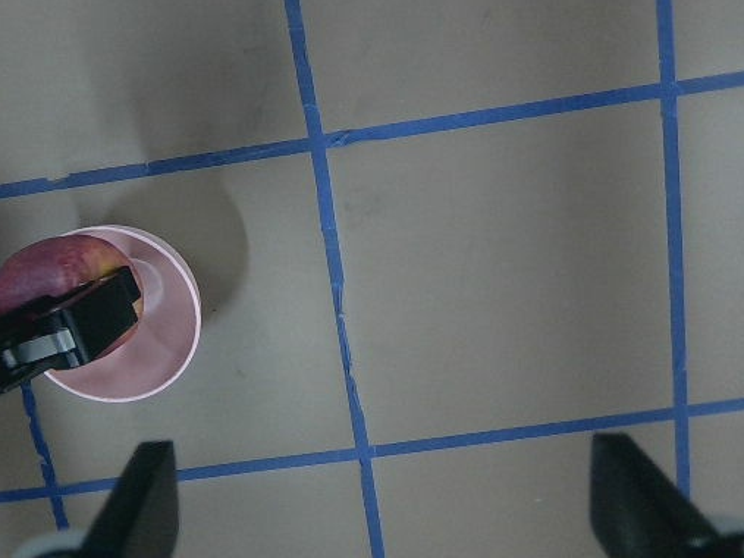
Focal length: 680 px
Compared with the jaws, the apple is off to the left.
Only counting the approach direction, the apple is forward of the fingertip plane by 8 in.
